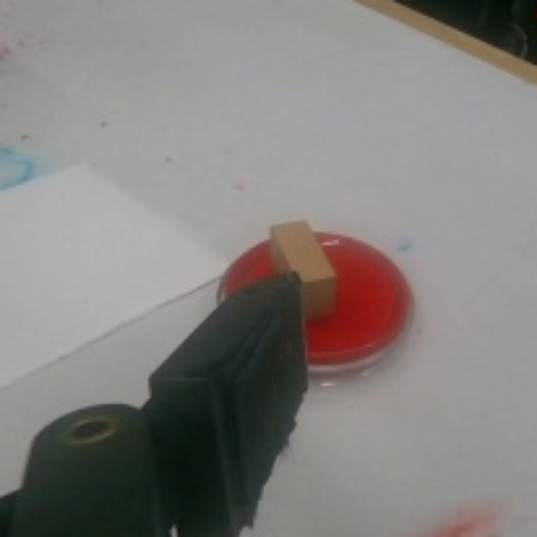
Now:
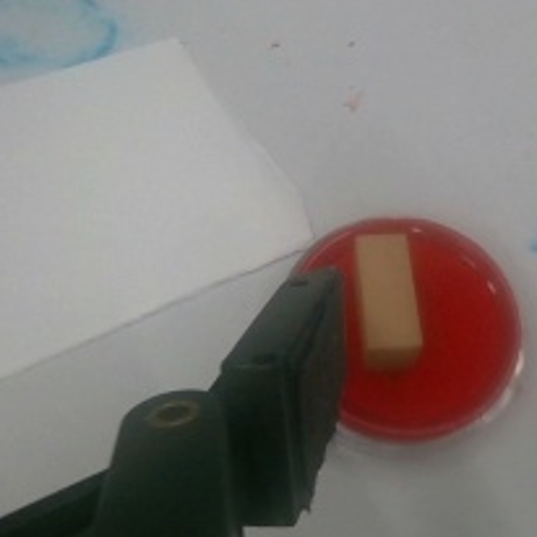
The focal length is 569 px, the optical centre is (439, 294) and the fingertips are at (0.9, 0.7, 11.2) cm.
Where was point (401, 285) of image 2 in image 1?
[313, 249]
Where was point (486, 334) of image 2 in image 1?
[383, 294]
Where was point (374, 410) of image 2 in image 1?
[312, 344]
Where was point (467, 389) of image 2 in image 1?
[377, 323]
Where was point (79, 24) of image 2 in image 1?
[0, 165]
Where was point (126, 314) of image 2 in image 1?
[71, 343]
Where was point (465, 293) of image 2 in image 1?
[363, 271]
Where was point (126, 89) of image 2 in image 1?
[51, 199]
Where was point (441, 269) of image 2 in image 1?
[342, 258]
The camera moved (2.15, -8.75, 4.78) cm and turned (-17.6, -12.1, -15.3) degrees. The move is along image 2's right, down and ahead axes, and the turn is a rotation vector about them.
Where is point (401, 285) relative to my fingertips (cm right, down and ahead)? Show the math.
In image 1: (313, 249)
Lens distortion: small
Without the rotation = (313, 249) rotated by (17.6, 12.1, 15.3) degrees = (471, 49)
Shift in y = 49 - 285 = -236 px
Pixels from centre = 49 - 294 = -245 px
Depth = (focal length * move down - pixels from centre * move ahead) / shift = (569 * (-8.75) - (-245) * 4.78) / (-236) = (-4978.75 - (-1171.1)) / (-236) = -3807.65 / (-236) = 16.1 cm
Right of the camera = (x - centre x) * depth / focal length = (401 - 439) * 16.1 / 569 = -1.1 cm
Down from the camera = (y - centre y) * depth / focal length = (285 - 294) * 16.1 / 569 = -0.3 cm
Offset = (right, down, depth) - fingertips = (-1.1, -0.3, 16.1) - (0.9, 0.7, 11.2) = (-2.0, -1.0, 4.9) cm
Would closing now pinch that exact spot? no
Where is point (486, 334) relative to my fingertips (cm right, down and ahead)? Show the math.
In image 1: (383, 294)
Lens distortion: small
Without the rotation = (383, 294) rotated by (17.6, 12.1, 15.3) degrees = (530, 116)
Shift in y = 116 - 334 = -218 px
Pixels from centre = 116 - 294 = -178 px
Depth = (focal length * move down - pixels from centre * move ahead) / shift = (569 * (-8.75) - (-178) * 4.78) / (-218) = (-4978.75 - (-850.84)) / (-218) = -4127.91 / (-218) = 18.9 cm
Right of the camera = (x - centre x) * depth / focal length = (486 - 439) * 18.9 / 569 = 1.6 cm
Down from the camera = (y - centre y) * depth / focal length = (334 - 294) * 18.9 / 569 = 1.3 cm
Offset = (right, down, depth) - fingertips = (1.6, 1.3, 18.9) - (0.9, 0.7, 11.2) = (0.7, 0.6, 7.7) cm
Would closing now pinch that exact spot? no
